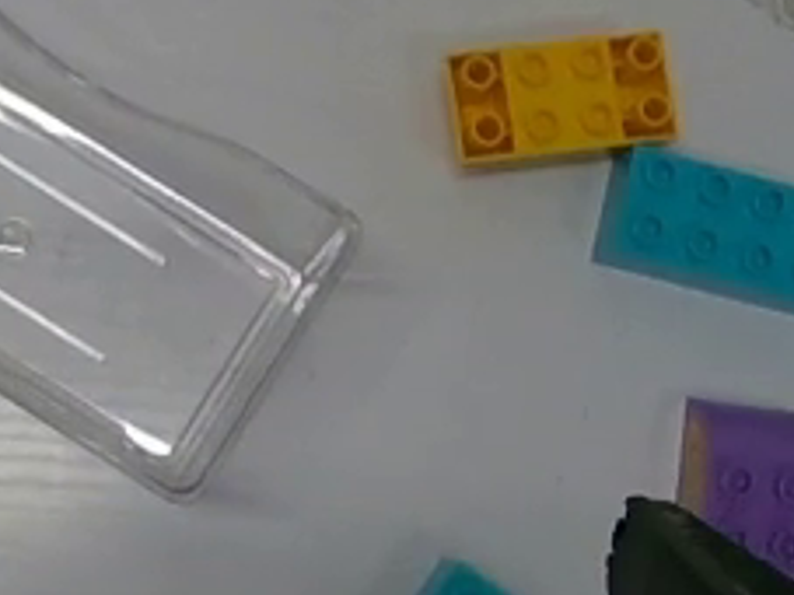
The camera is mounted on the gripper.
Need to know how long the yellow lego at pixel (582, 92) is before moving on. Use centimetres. 6.2 centimetres
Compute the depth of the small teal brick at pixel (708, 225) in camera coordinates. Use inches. 14.8 inches
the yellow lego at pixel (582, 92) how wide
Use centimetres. 3.1 centimetres
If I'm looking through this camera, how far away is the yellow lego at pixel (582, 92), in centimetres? 37.9 centimetres
